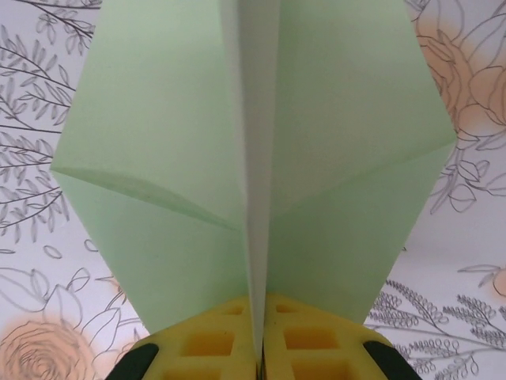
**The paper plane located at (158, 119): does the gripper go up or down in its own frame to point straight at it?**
Up.

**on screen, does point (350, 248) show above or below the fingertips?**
Above.

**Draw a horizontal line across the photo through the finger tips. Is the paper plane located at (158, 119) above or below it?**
Above.

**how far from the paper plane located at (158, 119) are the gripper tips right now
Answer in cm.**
Roughly 6.1 centimeters.

